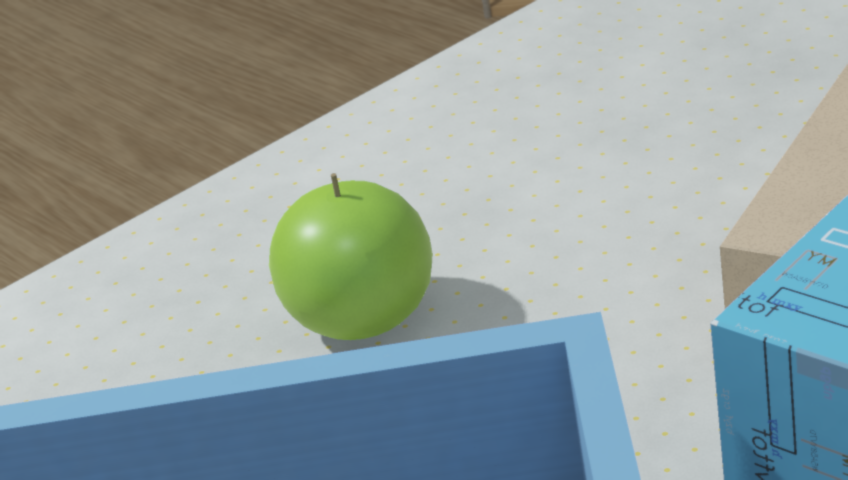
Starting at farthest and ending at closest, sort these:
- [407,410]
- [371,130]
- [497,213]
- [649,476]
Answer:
1. [371,130]
2. [497,213]
3. [649,476]
4. [407,410]

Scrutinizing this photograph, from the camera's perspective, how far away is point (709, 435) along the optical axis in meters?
0.71

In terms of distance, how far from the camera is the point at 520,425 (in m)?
0.50

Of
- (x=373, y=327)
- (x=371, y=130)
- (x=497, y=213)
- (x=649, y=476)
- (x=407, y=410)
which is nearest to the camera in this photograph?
(x=407, y=410)

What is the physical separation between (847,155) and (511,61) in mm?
277

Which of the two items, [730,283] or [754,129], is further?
[754,129]

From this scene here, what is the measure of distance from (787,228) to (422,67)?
33.0 centimetres

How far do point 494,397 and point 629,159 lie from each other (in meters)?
0.41

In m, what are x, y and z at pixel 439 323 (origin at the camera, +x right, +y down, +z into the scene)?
(0.006, 0.035, 0.796)

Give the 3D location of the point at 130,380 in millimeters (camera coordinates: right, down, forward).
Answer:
(-122, 59, 795)

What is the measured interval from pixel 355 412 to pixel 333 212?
0.28 meters

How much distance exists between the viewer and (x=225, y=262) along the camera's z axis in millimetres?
862

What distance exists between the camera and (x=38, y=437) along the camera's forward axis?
0.49 meters

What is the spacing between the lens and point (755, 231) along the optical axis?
70.7 centimetres

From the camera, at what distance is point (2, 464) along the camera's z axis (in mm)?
493

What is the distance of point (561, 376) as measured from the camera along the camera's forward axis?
488 mm

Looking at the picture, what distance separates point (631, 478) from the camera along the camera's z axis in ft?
1.43

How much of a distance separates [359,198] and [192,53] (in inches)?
68.79

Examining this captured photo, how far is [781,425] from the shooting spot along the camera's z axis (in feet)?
1.58

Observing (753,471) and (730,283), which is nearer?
(753,471)

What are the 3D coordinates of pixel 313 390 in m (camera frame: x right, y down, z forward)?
(-0.028, 0.038, 0.486)

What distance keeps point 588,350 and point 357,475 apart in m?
0.07
